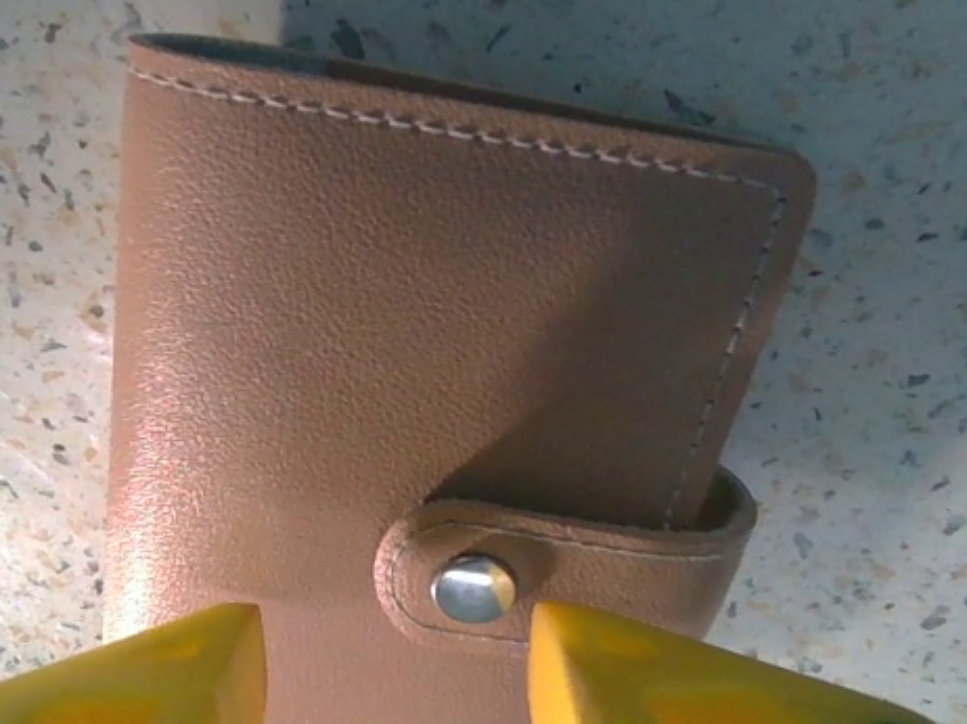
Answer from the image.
how much do we shift the wrist sideways to center the fingers on the card holder at 444,354
(in cm) Return JSON. Count right as positive. Answer: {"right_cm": 0.5}
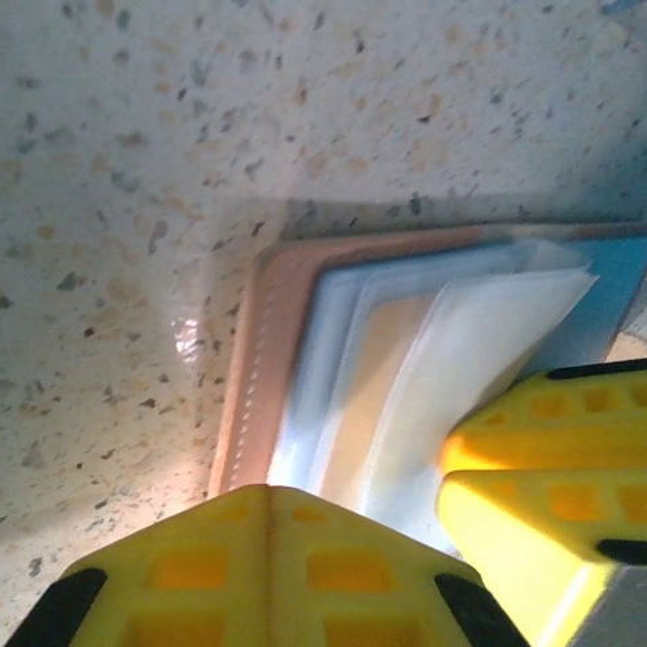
how much do we shift the wrist sideways to center the fingers on the yellow block at 565,506
(in cm) Return JSON. Positive means right. Answer: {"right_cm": 6.4}
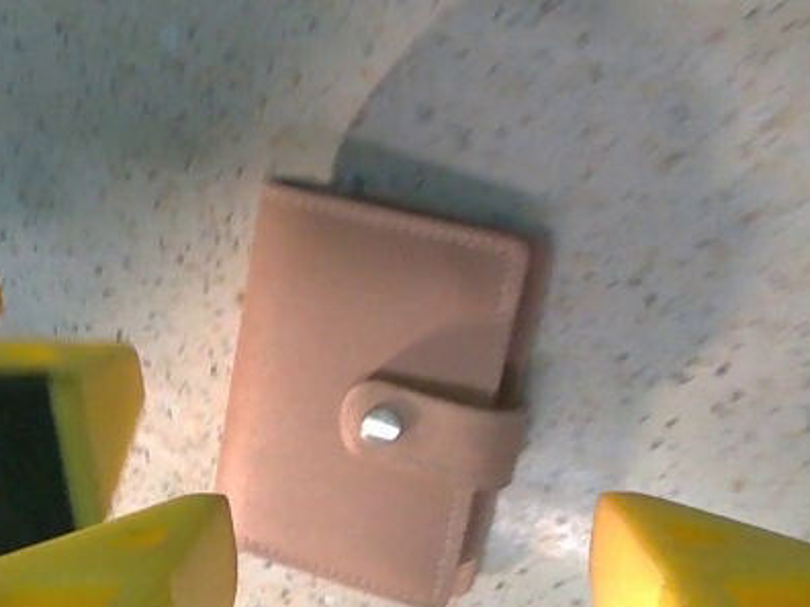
how much do we shift the wrist sideways to center the fingers on the card holder at 367,391
(in cm) Return JSON. Use signs: + is right. Answer: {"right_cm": -1.0}
